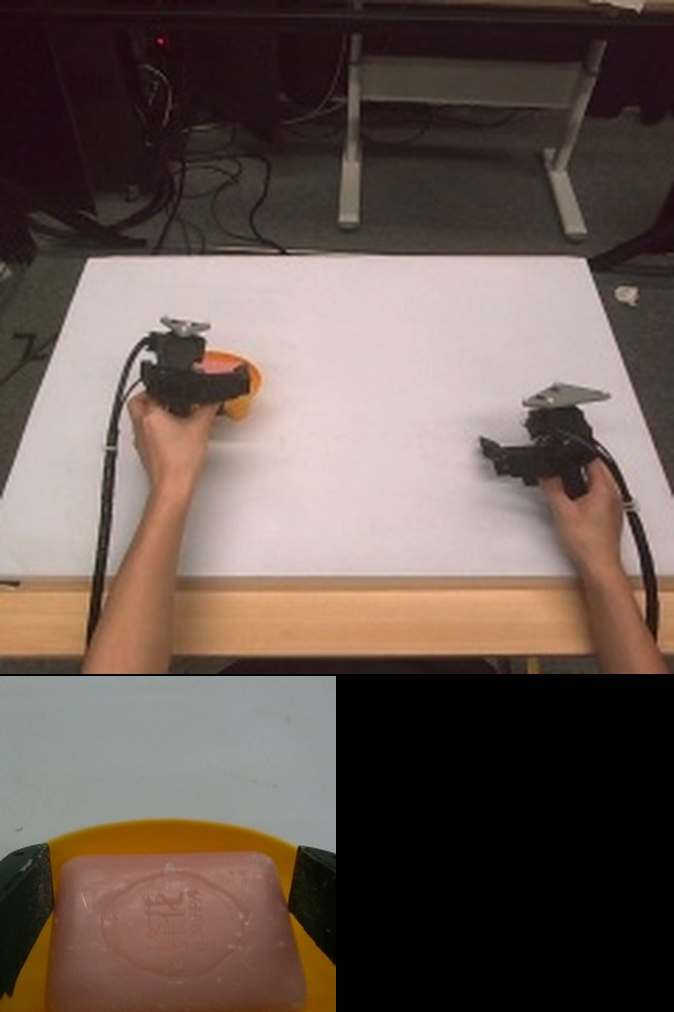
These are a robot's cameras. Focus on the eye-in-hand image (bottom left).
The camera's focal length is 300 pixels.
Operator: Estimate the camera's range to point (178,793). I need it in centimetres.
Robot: About 18.7 centimetres.
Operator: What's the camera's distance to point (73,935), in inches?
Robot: The camera is 3.1 inches from point (73,935).
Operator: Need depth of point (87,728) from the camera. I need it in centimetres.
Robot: 20.6 centimetres from the camera.
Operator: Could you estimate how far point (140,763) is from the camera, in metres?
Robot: Close to 0.195 metres.
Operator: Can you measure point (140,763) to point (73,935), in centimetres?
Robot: That's roughly 13.9 centimetres.
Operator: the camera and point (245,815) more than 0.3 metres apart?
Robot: nope
